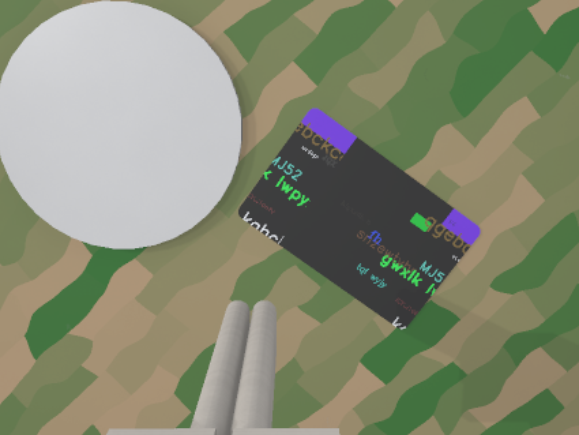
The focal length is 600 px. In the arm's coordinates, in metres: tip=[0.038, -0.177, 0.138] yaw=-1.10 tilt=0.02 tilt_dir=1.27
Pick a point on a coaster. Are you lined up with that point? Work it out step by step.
Coaster: at (117, 124)
Where the gripper would land: (272, 240)
Offset right in the image ≈ -0.060 m
Offset up in the image ≈ 0.047 m
Image right, in the arm's axes = (cos(yaw), sin(yaw)) = (cos(-1.10), sin(-1.10)) = (0.454, -0.891)
Image up, in the arm's axes = (-sin(yaw), cos(yaw)) = (0.891, 0.454)
Move = offset right × image right + offset up × image up = -0.060 × (0.454, -0.891) + 0.047 × (0.891, 0.454) = (0.015, 0.075) m
New position = tip + move = (0.038, -0.177) + (0.015, 0.075) = (0.053, -0.102) m
Length of the move = √(0.015² + 0.075²) = 0.076 m
Lined up (within 0.02 m)? 0.076 ≥ 0.02, so no
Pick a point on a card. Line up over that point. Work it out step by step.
Card: at (358, 220)
Where the gripper would land: (272, 240)
Offset right in the image ≈ 0.035 m
Offset up in the image ≈ 0.009 m
Image right, in the arm's axes = (cos(yaw), sin(yaw)) = (cos(-1.10), sin(-1.10)) = (0.454, -0.891)
Image up, in the arm's axes = (-sin(yaw), cos(yaw)) = (0.891, 0.454)
Move = offset right × image right + offset up × image up = 0.035 × (0.454, -0.891) + 0.009 × (0.891, 0.454) = (0.024, -0.027) m
New position = tip + move = (0.038, -0.177) + (0.024, -0.027) = (0.062, -0.204) m
Length of the move = √(0.024² + (-0.027)²) = 0.036 m
Already lined up (within 0.02 m)? 0.036 ≥ 0.02, so no
